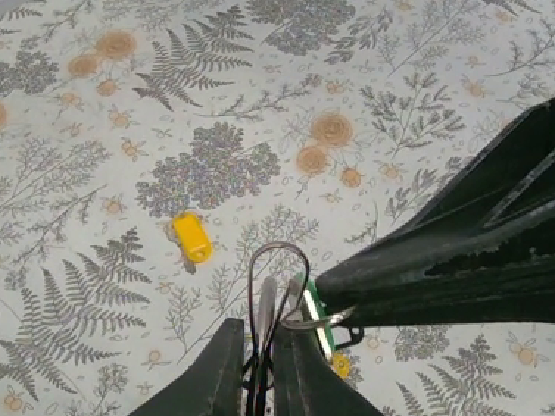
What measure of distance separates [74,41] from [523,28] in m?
0.475

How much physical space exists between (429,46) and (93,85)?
1.130 feet

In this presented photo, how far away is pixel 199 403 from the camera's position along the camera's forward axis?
8.6cm

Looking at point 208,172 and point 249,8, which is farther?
point 249,8

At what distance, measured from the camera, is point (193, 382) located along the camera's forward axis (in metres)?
0.095

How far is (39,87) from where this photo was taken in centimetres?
56.2

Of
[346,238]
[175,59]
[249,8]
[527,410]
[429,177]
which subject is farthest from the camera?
[249,8]

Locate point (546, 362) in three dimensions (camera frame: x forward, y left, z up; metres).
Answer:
(0.443, -0.213, -0.122)

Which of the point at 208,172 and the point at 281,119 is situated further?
the point at 281,119

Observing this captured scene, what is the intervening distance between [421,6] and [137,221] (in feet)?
1.288

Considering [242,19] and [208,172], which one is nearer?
[208,172]

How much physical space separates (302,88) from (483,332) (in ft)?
0.938

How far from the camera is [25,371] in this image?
419mm

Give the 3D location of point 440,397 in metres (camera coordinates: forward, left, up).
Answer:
(0.425, -0.124, -0.144)

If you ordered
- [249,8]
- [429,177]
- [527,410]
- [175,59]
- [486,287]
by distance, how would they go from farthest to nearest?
1. [249,8]
2. [175,59]
3. [429,177]
4. [527,410]
5. [486,287]

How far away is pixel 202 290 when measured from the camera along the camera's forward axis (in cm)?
46.0

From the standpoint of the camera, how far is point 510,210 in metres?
0.122

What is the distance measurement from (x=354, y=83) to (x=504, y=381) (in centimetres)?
31.5

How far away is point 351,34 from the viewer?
2.028 ft

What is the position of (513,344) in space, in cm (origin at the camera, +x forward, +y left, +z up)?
(45.0, -18.8, -10.9)

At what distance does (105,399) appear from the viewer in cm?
41.2

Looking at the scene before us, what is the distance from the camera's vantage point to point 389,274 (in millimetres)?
120

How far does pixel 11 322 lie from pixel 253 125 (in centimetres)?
27.4
